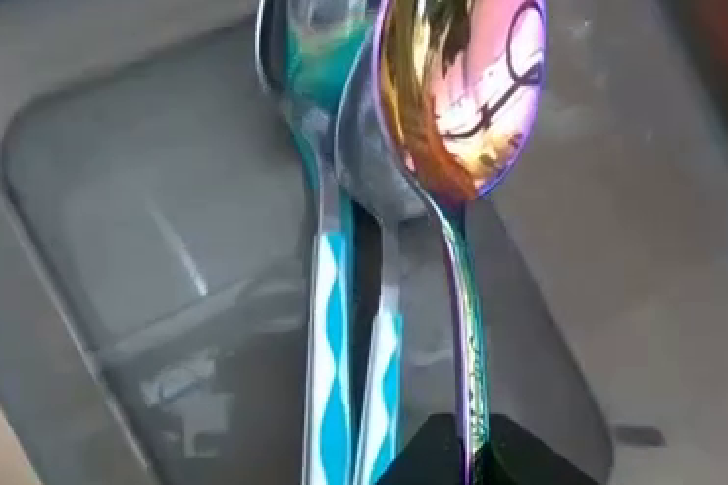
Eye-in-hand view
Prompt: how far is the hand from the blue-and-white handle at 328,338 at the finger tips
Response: 56 millimetres

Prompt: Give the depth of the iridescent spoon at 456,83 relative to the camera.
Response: 109 millimetres

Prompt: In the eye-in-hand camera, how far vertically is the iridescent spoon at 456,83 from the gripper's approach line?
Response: Up by 57 millimetres

